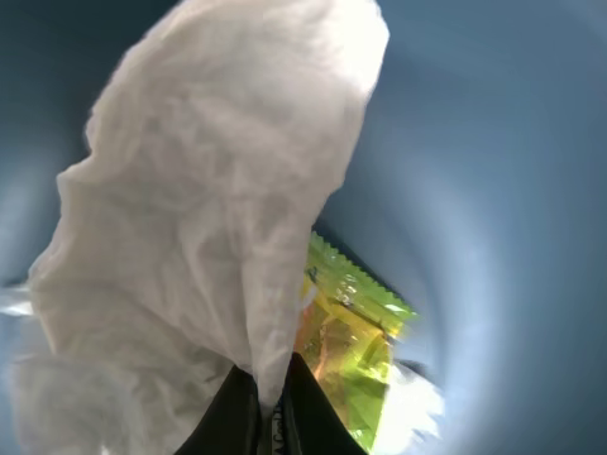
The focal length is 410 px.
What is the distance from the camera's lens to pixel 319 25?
0.104 meters

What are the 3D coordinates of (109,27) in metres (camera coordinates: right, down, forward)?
(-0.056, -0.058, 0.113)

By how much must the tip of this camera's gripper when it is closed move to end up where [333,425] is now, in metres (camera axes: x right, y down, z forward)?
(0.014, -0.003, -0.031)

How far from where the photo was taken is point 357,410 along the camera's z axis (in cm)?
12.1

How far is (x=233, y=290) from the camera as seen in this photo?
11.0 cm

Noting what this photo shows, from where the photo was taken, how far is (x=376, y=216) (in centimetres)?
12.3

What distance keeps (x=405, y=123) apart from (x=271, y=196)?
0.043 meters

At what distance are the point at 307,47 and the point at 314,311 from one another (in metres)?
0.071

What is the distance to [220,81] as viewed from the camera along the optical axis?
0.105 meters

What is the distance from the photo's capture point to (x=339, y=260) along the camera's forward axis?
12.1 cm

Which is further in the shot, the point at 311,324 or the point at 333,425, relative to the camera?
the point at 311,324

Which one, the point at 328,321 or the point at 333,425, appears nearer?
the point at 333,425

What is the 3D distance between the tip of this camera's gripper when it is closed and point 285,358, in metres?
0.011

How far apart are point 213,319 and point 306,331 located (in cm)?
2.7

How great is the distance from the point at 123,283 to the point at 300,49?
3.21 inches

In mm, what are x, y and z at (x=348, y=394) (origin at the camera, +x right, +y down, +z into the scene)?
(13, 49, 121)

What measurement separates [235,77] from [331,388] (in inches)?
3.54

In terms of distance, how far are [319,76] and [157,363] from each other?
9.3cm

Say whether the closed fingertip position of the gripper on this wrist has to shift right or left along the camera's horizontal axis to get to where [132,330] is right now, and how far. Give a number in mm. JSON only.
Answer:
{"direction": "left", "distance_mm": 41}

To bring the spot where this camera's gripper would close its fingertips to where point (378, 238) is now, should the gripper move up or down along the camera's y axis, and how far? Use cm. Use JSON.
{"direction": "up", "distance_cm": 3.1}

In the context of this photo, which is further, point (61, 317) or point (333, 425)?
point (61, 317)

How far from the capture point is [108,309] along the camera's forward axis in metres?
0.116

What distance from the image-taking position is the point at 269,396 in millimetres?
74

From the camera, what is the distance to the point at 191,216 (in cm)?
11.3

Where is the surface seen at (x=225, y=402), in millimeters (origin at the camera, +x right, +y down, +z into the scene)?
(-14, 31, 71)
